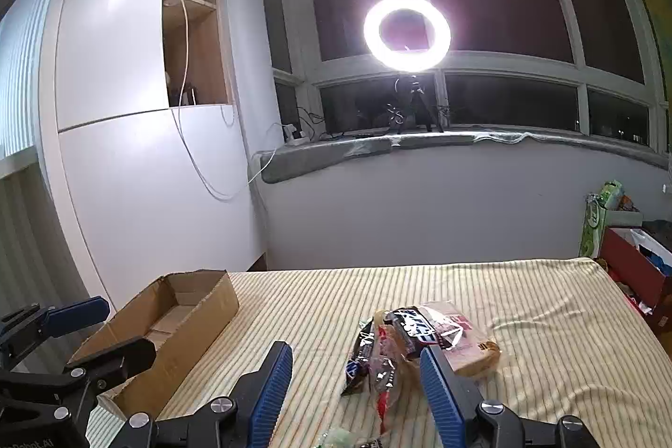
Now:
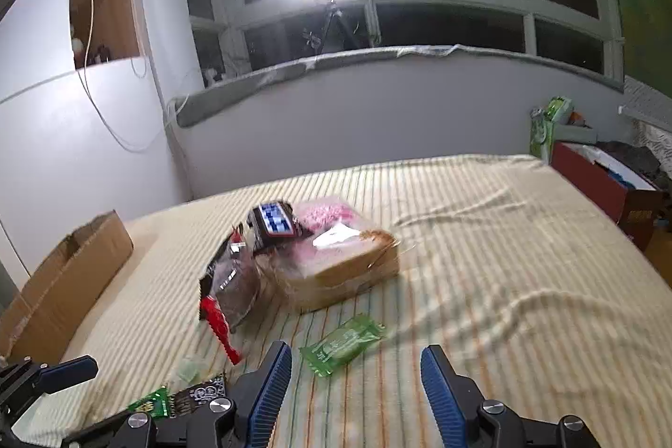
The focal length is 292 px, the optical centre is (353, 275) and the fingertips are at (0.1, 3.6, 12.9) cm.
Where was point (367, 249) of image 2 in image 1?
[482, 357]
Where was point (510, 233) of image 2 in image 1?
[571, 337]
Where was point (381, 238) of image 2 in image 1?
[492, 348]
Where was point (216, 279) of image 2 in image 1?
[373, 370]
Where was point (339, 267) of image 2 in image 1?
[463, 368]
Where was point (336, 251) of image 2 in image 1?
[460, 356]
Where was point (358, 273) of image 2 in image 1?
[474, 373]
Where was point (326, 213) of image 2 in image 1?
[450, 322]
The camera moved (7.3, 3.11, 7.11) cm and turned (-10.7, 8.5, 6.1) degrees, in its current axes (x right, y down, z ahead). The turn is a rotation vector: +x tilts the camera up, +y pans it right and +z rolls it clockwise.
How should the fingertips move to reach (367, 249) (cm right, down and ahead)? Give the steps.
In image 1: (482, 357)
Lens distortion: too large to triangulate
Depth ~ 18.0 cm
Right of the camera = (x - centre x) * depth / focal length = (367 - 353) * 18.0 / 292 = 0.9 cm
Down from the camera = (y - centre y) * depth / focal length = (249 - 275) * 18.0 / 292 = -1.6 cm
From the fingertips = (right, down, depth) - fingertips = (0.9, -1.6, 18.0) - (0.1, 3.6, 12.9) = (0.8, -5.2, 5.1) cm
Between the fingers? no
